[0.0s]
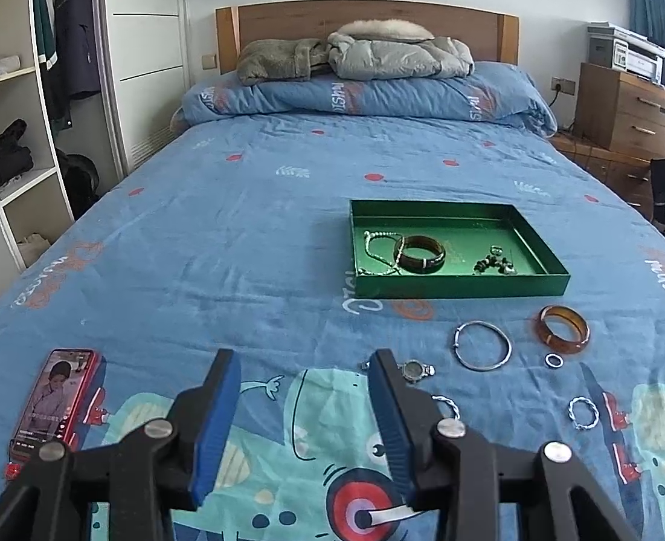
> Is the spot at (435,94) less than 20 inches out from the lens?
No
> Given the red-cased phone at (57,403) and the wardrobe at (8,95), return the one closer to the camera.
The red-cased phone
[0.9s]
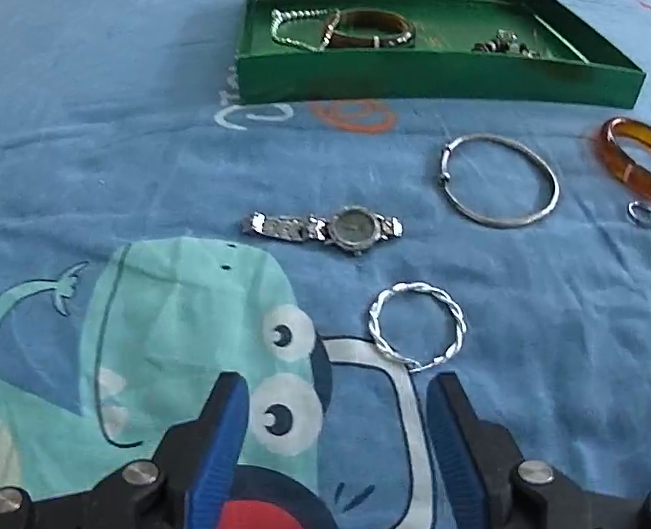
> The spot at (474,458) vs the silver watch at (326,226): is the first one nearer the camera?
Yes
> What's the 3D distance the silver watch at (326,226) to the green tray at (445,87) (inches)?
5.4 inches
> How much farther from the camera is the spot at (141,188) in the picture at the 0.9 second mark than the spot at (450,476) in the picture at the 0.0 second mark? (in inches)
6.6 inches
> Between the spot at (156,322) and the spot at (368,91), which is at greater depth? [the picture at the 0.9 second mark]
The spot at (368,91)
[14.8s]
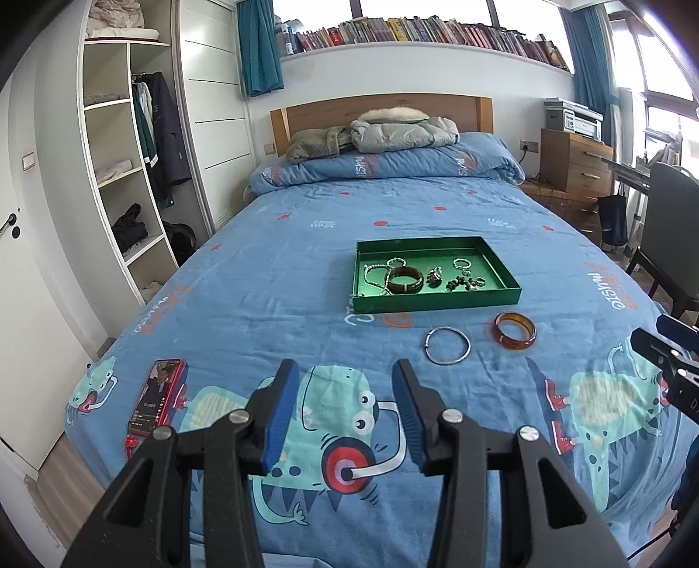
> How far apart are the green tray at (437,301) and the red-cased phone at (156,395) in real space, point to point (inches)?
19.7 inches
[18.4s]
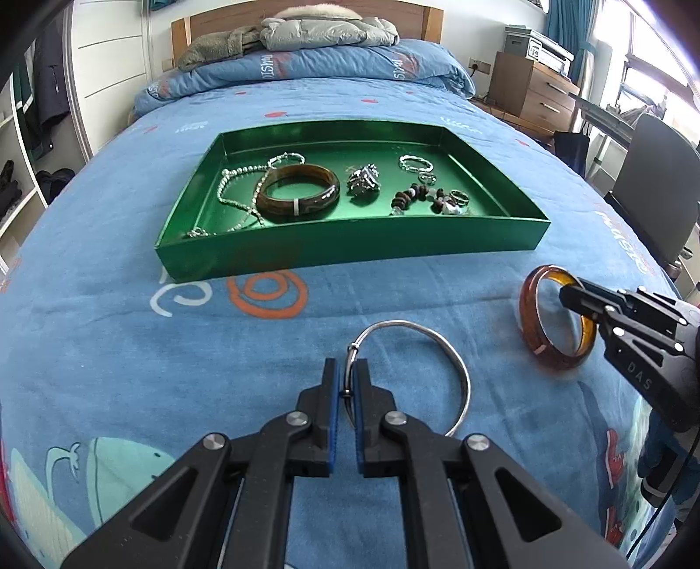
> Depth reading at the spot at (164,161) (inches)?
11.6 inches
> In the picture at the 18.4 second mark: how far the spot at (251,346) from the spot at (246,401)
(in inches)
1.2 inches
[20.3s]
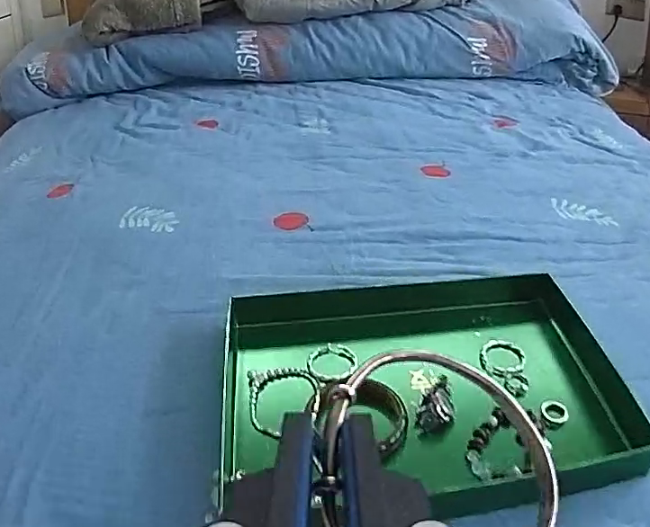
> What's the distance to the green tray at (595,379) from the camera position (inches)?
16.0 inches
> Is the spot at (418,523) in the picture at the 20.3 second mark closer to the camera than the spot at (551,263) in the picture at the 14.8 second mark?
Yes
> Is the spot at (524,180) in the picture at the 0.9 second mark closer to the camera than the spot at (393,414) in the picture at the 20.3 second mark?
Yes
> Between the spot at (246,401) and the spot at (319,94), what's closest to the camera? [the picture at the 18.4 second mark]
The spot at (246,401)
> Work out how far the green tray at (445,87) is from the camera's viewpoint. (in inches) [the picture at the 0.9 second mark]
11.1 inches
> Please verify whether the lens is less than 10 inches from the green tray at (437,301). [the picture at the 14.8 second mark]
No
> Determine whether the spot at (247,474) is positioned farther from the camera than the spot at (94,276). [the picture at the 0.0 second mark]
No
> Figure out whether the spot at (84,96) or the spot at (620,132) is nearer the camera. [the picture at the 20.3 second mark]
The spot at (620,132)
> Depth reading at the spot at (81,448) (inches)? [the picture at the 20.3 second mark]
14.5 inches
